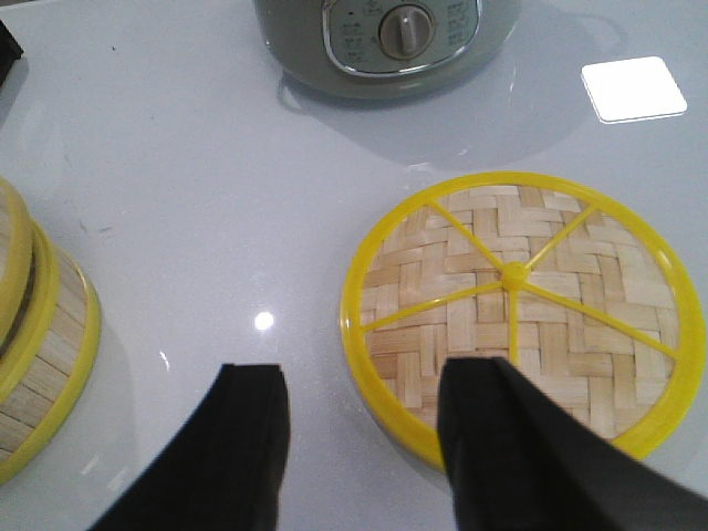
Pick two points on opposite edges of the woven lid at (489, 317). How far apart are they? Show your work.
Real size ≈ 21.5 cm
Opposite edges: (341, 324), (699, 308)
Apparent size = sqrt((699 - 341)^2 + (324 - 308)^2) = 358 px
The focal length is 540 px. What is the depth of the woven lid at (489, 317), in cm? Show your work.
Distance = focal length * real size / apparent size = 540 * 21.5 / 358 = 32.4 cm
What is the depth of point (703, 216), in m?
0.388
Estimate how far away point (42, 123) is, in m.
0.549
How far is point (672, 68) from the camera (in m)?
0.476
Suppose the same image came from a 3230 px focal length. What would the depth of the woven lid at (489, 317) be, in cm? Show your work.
Distance = focal length * real size / apparent size = 3230 * 21.5 / 358 = 194.0 cm
